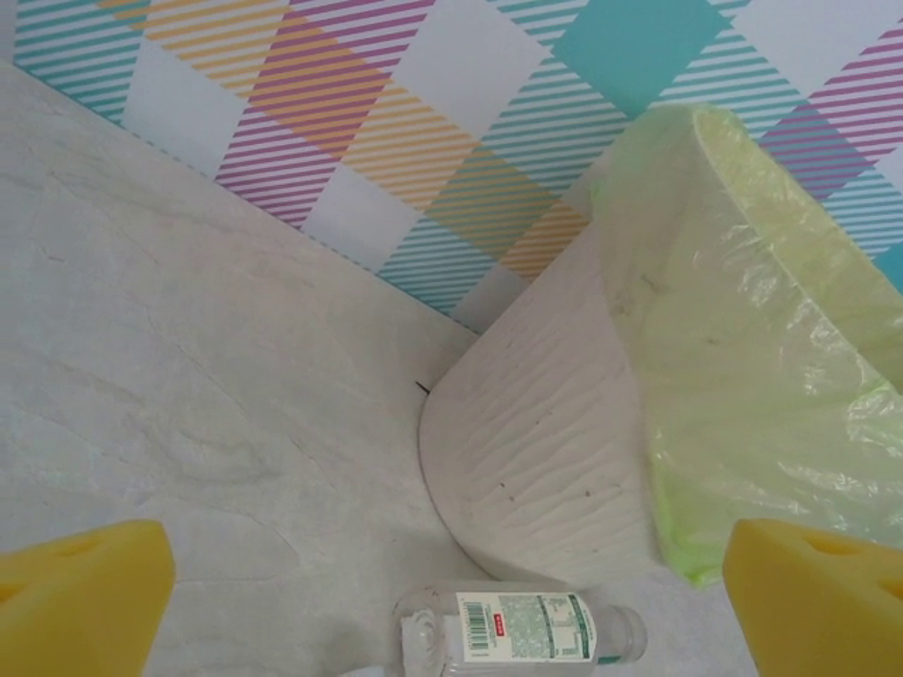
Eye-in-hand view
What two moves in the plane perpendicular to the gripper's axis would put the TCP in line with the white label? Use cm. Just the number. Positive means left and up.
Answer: (-3.7, -22.8)
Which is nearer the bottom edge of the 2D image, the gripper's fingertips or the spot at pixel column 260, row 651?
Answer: the spot at pixel column 260, row 651
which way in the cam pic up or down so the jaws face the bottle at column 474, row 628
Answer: down
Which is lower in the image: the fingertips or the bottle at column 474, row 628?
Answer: the bottle at column 474, row 628
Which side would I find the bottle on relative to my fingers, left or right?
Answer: right
